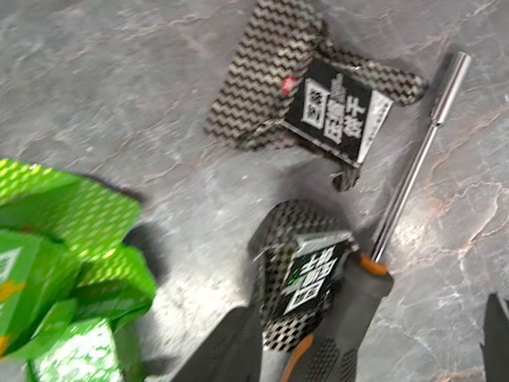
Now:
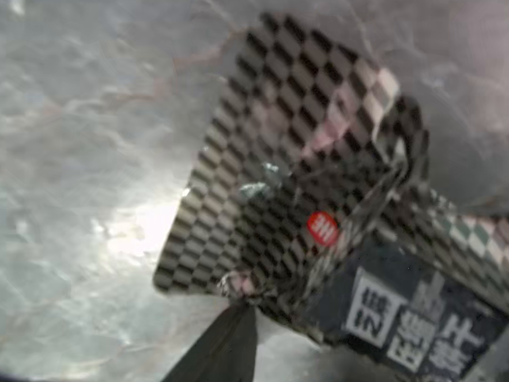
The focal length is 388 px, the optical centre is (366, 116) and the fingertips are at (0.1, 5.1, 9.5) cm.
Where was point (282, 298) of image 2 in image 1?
[266, 129]
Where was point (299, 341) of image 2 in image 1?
[273, 165]
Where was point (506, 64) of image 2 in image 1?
[366, 7]
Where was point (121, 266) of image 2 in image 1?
[183, 111]
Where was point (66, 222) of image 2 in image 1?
[159, 83]
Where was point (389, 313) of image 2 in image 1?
[323, 103]
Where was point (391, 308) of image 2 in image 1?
[323, 99]
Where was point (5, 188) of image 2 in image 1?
[134, 63]
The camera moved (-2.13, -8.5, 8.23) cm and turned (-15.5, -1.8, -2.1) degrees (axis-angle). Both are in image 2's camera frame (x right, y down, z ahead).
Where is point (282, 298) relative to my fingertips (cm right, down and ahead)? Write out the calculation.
Match in image 1: (266, 129)
Lens distortion: small
With the camera's turn undone = (266, 129) rotated by (15.5, 1.8, 2.1) degrees = (278, 19)
Parallax in y = 19 - 298 = -279 px
Pixels from centre = 19 - 116 = -97 px
Depth = (focal length · move down - pixels from centre · move ahead) / parallax = (388 · (-8.5) - (-97) · 8.23) / (-279) = (-3298 - (-798.31)) / (-279) = -2499.69 / (-279) = 9.0 cm
Right of the camera ≈ -1.9 cm
Down from the camera ≈ 3.9 cm
From the fingertips = (right, down, depth) - fingertips = (-1.9, 3.9, 9.0) - (0.1, 5.1, 9.5) = (-2.0, -1.2, -0.5) cm
Is that point where the fingertips would close? maybe
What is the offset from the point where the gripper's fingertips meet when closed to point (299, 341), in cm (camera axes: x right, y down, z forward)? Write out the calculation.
Match in image 1: (273, 165)
Lens distortion: small
With the camera's turn undone = (273, 165) rotated by (15.5, 1.8, 2.1) degrees = (286, 56)
Parallax in y = 56 - 341 = -285 px
Pixels from centre = 56 - 116 = -60 px
Depth = (focal length · move down - pixels from centre · move ahead) / parallax = (388 · (-8.5) - (-60) · 8.23) / (-285) = (-3298 - (-493.8)) / (-285) = -2804.2 / (-285) = 9.8 cm
Right of the camera ≈ -1.7 cm
Down from the camera ≈ 5.3 cm
From the fingertips = (right, down, depth) - fingertips = (-1.7, 5.3, 9.8) - (0.1, 5.1, 9.5) = (-1.8, 0.2, 0.3) cm
Is that point where the fingertips would close? yes
